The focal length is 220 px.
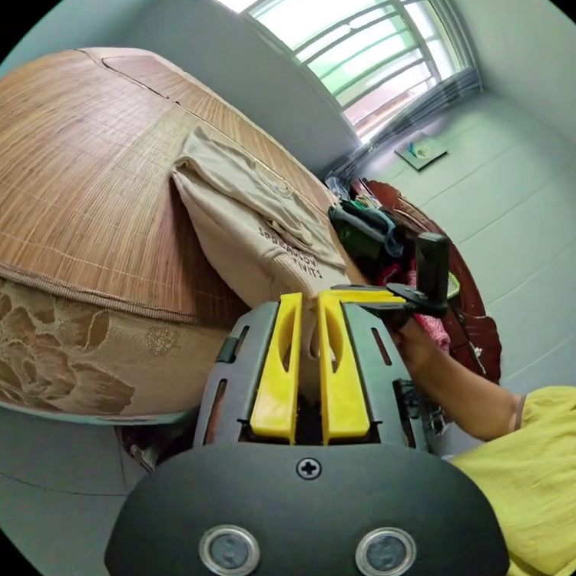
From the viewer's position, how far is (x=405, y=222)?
48.56 inches

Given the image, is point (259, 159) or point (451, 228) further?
point (451, 228)

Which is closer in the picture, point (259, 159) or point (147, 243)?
point (147, 243)

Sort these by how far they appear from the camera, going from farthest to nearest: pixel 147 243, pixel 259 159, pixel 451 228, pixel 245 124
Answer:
pixel 451 228 → pixel 245 124 → pixel 259 159 → pixel 147 243

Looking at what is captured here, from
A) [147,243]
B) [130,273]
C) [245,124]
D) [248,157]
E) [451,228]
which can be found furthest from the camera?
[451,228]

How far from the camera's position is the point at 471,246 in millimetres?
1419

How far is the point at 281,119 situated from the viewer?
6.163 ft

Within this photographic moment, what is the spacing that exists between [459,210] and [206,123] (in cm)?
210.0

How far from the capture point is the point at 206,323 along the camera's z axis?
0.270m

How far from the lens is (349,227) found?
1.107 metres

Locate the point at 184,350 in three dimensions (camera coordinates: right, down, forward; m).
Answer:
(-0.125, 0.073, 0.239)

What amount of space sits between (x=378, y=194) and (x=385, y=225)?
52.96 inches

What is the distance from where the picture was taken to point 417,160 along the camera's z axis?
1.976 metres

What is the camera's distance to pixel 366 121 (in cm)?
227.1

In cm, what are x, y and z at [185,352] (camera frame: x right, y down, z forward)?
(-12.5, 7.6, 24.0)

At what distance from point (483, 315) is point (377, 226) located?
3.610 ft

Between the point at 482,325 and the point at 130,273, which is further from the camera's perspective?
the point at 482,325

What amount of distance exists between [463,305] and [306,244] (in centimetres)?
145.6

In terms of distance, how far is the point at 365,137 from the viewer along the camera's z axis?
2.325m

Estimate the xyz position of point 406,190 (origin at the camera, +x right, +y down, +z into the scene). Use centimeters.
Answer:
(127.7, -110.0, 203.4)

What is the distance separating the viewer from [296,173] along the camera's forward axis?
131.4 cm

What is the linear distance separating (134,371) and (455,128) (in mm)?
3272

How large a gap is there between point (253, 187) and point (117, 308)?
0.546 meters
